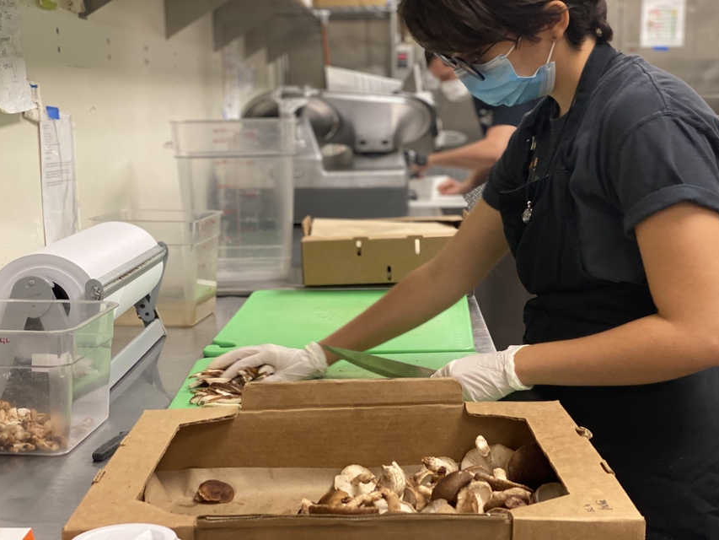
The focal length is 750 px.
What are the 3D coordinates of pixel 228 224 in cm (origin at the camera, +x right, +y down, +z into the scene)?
(-40, -14, 225)

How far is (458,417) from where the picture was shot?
3.05 ft

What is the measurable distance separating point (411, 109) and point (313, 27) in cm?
126

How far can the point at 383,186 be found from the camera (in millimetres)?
2906

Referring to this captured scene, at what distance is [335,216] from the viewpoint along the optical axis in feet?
9.59

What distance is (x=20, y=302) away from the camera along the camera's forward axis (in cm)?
114

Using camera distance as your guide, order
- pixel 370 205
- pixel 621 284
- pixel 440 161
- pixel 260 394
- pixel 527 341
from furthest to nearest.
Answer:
pixel 440 161, pixel 370 205, pixel 527 341, pixel 621 284, pixel 260 394

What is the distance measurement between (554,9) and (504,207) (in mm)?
349

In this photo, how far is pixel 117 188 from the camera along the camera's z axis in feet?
6.80

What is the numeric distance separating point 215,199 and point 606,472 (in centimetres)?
168

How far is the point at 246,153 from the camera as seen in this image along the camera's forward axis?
7.15 ft

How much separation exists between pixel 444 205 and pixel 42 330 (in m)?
2.50

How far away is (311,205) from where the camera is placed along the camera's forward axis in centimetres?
291

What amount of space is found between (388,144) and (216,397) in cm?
212

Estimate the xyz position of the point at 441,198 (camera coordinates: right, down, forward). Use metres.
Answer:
(0.41, -0.36, 3.74)

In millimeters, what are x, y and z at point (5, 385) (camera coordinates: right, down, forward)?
(-492, 160, 1039)

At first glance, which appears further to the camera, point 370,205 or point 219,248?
point 370,205

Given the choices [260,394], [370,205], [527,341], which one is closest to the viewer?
[260,394]

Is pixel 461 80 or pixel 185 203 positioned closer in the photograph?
pixel 461 80

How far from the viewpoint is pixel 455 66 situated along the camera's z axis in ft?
4.02

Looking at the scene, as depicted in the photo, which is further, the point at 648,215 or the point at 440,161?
the point at 440,161

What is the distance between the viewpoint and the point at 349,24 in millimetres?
6063

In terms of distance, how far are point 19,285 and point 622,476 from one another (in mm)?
996
